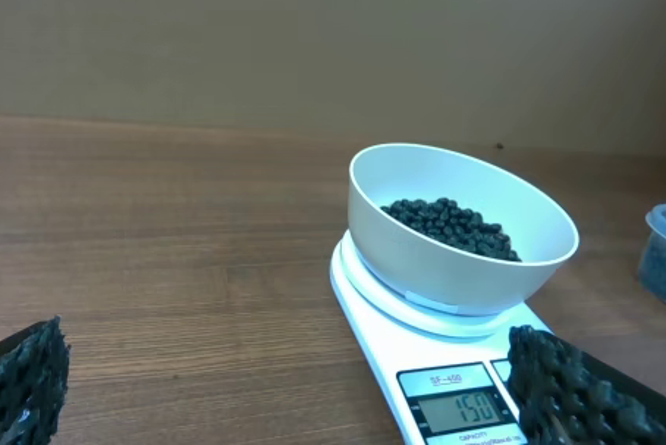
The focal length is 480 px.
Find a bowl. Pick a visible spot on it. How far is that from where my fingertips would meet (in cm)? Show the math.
Where the fingertips would meet: at (294, 350), depth ≈ 9.5 cm
Bowl: at (417, 262), depth ≈ 29.7 cm
Ahead = object depth − fingertip depth = 29.7 − 9.5 = 20.2 cm
Right of the fingertips ≈ 7.5 cm
Down from the fingertips ≈ 1.6 cm
Total distance = √(ahead² + right² + down²) = √(20.2² + 7.5² + 1.6²) = 21.6 cm
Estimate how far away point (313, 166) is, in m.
0.58
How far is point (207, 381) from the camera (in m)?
0.29
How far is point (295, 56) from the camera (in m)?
0.61
